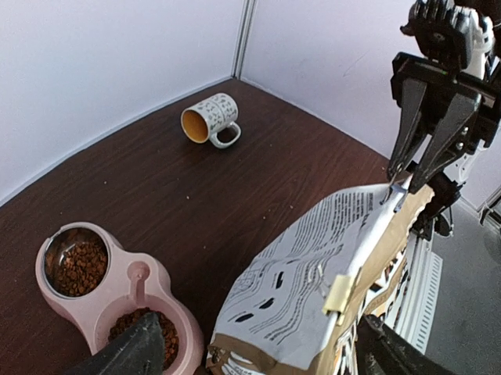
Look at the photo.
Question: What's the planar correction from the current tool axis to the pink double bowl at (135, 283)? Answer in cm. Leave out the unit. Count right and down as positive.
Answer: (-17.1, 15.6)

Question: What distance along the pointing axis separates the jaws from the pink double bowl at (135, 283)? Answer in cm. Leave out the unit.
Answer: 18.0

